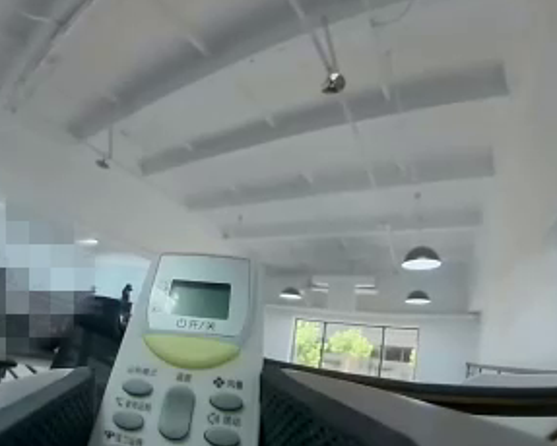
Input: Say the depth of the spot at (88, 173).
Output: 426.6 centimeters
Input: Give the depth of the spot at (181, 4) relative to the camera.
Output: 221.3 centimeters
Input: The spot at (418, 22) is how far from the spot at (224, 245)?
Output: 584.3 centimeters
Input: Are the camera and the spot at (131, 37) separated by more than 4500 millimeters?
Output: no
